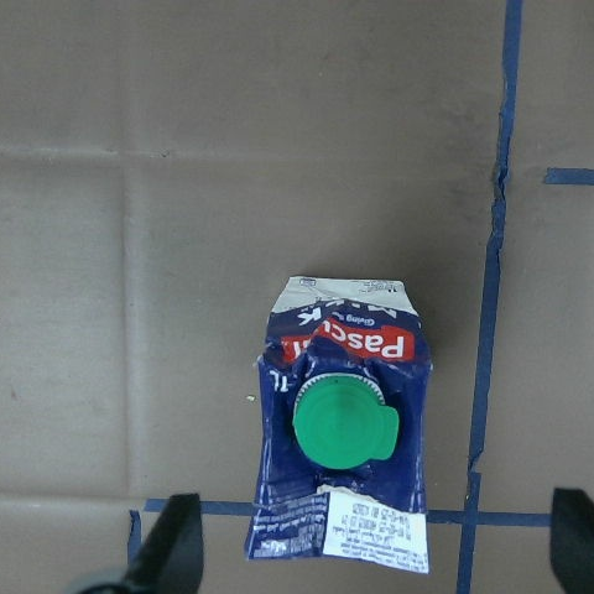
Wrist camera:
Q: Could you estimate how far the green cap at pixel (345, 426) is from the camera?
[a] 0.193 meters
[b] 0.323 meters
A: a
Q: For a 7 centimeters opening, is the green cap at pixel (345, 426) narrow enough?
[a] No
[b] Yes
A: b
